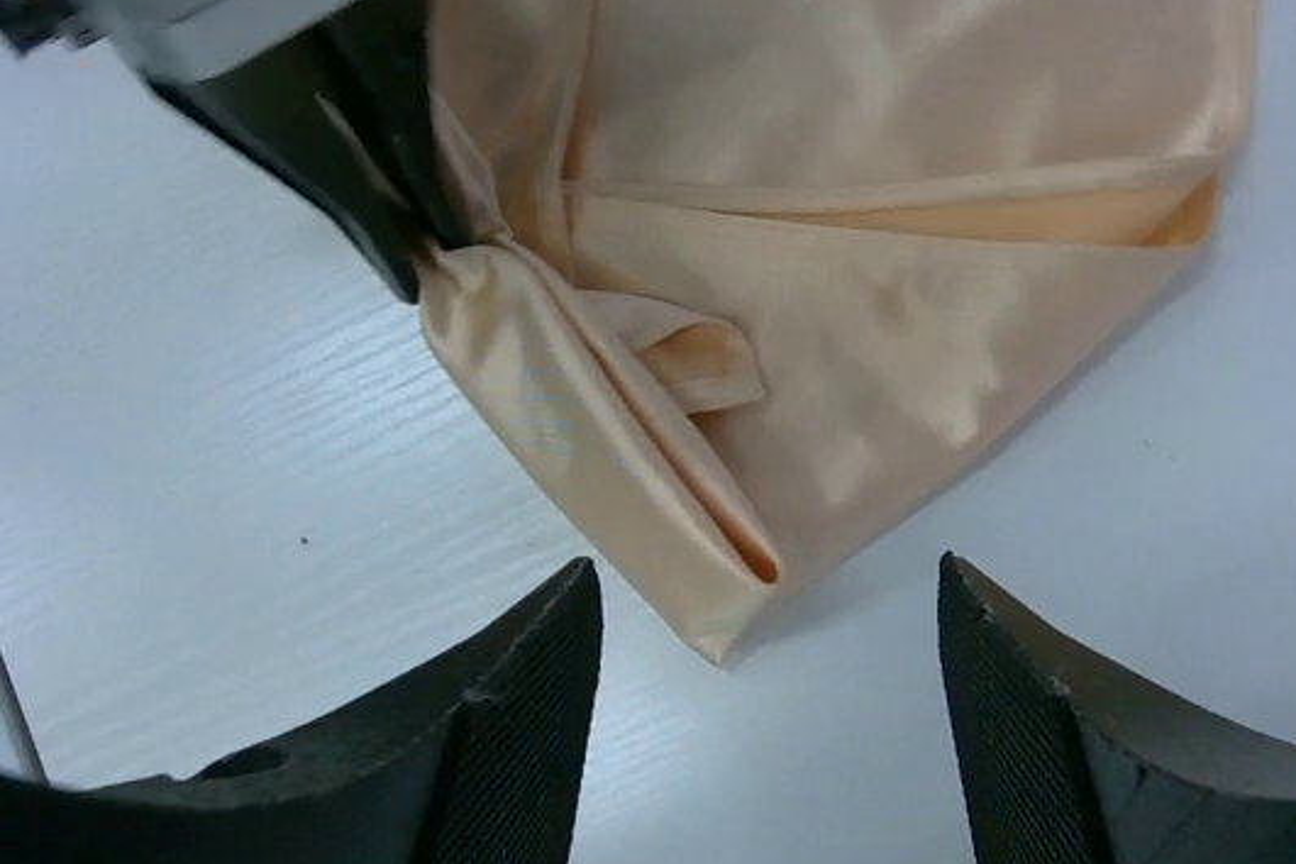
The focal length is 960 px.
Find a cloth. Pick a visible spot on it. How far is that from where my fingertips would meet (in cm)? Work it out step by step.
Where the fingertips would meet: at (764, 594), depth ≈ 14.9 cm
Cloth: at (826, 154), depth ≈ 26.6 cm
Forward = object depth - fingertip depth = 26.6 - 14.9 = 11.7 cm
Right of the fingertips ≈ 1.6 cm
Down from the fingertips ≈ -10.6 cm
Straight-line distance = √(forward² + right² + down²) = √(11.7² + 1.6² + (-10.6)²) = 15.9 cm
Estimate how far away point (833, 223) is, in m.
0.266
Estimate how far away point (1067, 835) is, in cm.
8.5
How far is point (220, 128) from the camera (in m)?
0.181
